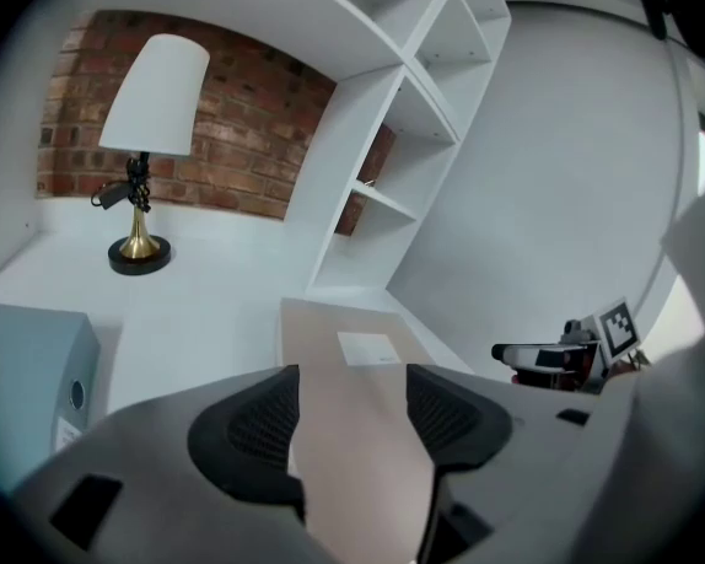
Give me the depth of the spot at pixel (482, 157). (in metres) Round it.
0.61 metres

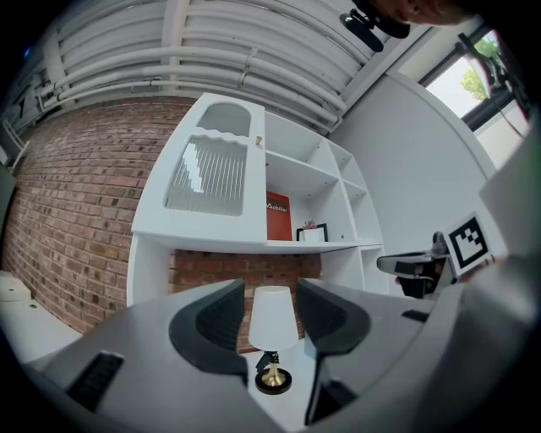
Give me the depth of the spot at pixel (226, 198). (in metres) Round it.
0.30 metres

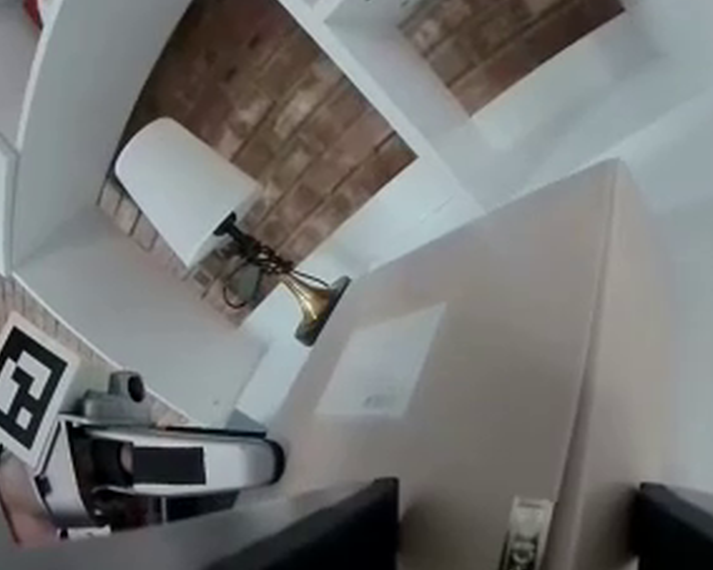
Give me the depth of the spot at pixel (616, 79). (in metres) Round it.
0.38 metres

